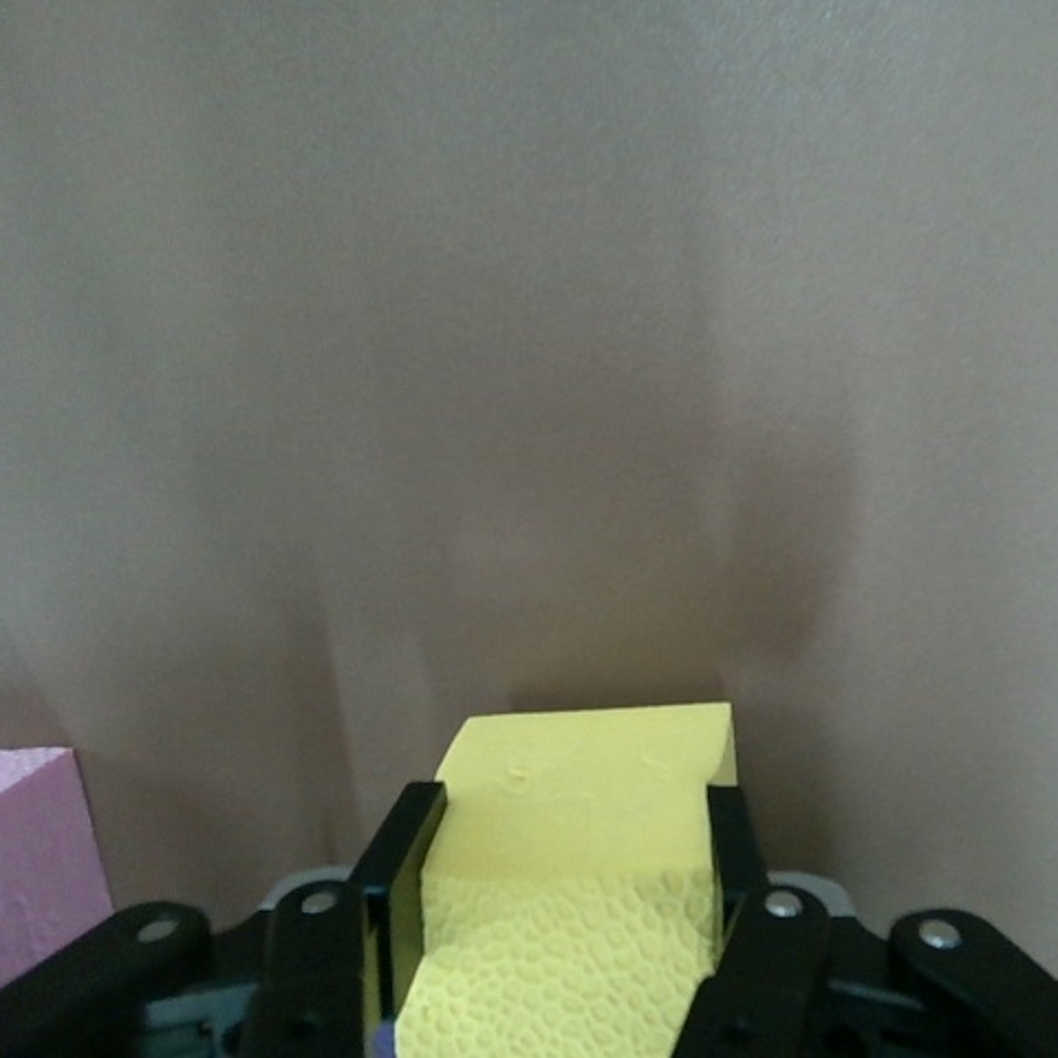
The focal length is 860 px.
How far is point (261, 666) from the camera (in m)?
0.203
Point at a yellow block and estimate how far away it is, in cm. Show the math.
Position in the image: (571, 915)
Opposite edges: (424, 880), (715, 880)
Size in pixels = 715 - 424 = 291 px
Real size ~ 4.5 cm
Depth = focal length * real size / size in pixels = 860 * 4.5 / 291 = 13.3 cm
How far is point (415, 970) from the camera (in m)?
0.136
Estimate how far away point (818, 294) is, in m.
0.172
